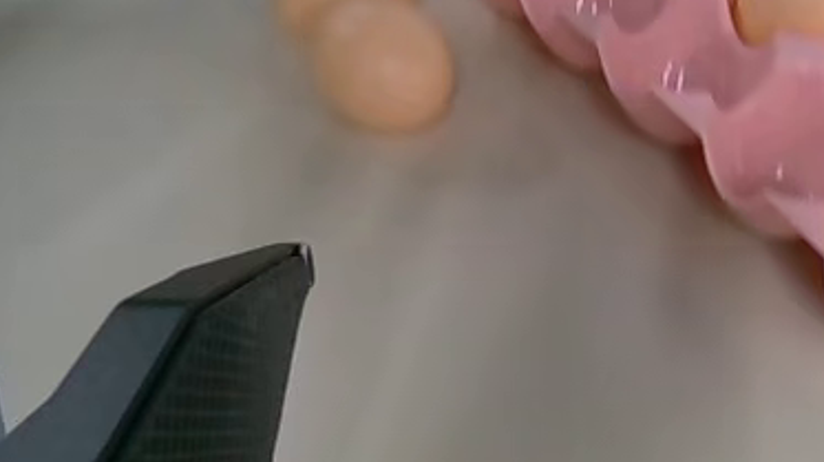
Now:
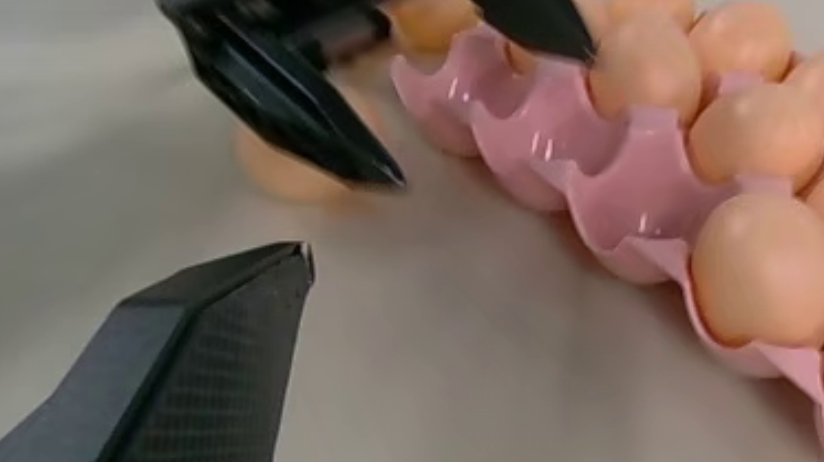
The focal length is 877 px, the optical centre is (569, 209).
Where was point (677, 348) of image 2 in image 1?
[703, 215]
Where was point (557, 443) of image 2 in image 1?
[565, 284]
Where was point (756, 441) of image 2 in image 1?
[767, 298]
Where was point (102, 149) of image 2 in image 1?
out of view
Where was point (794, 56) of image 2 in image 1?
out of view
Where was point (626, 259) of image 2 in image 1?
[653, 114]
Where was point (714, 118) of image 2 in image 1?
out of view
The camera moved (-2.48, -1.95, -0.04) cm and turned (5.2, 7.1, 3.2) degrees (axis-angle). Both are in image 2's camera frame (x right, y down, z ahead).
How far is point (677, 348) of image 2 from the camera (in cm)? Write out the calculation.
Match in image 1: (703, 215)
Lens distortion: small
Corrected for the turn = (703, 215) rotated by (-5.2, -7.1, -3.2) degrees = (596, 290)
Shift in x = 596 - 677 = -81 px
Pixels from centre = 596 - 569 = 27 px
Depth = (focal length × move right - pixels from centre × move ahead) / shift = (877 × (-2.48) - 27 × (-0.04)) / (-81) = (-2174.96 - (-1.08)) / (-81) = -2173.88 / (-81) = 26.8 cm
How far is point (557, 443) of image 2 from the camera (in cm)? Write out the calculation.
Match in image 1: (565, 284)
Lens distortion: small
Corrected for the turn = (565, 284) rotated by (-5.2, -7.1, -3.2) degrees = (462, 369)
Shift in x = 462 - 557 = -95 px
Pixels from centre = 462 - 569 = -107 px
Depth = (focal length × move right - pixels from centre × move ahead) / shift = (877 × (-2.48) - (-107) × (-0.04)) / (-95) = (-2174.96 - 4.28) / (-95) = -2179.24 / (-95) = 22.9 cm
